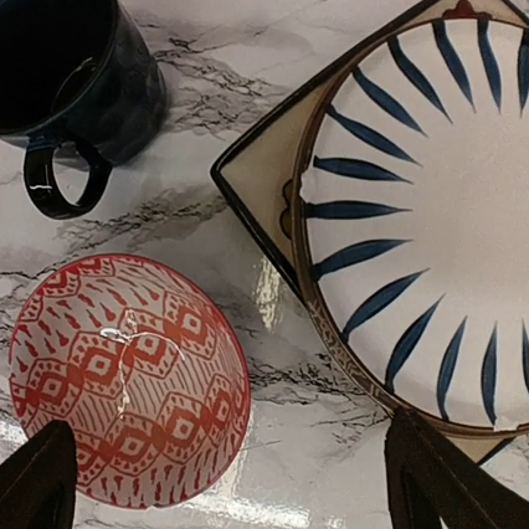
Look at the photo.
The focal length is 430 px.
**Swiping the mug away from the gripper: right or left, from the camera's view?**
Left.

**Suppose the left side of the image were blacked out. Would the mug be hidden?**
Yes.

